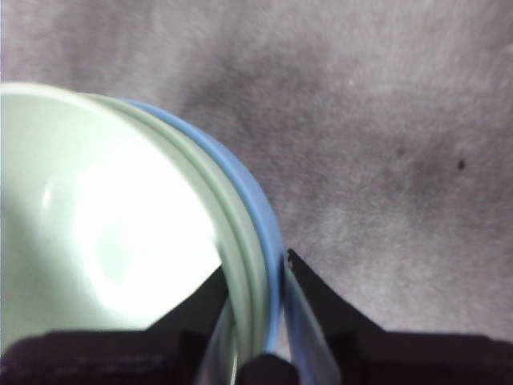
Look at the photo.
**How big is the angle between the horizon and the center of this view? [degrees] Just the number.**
65

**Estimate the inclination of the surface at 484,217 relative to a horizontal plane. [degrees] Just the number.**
0

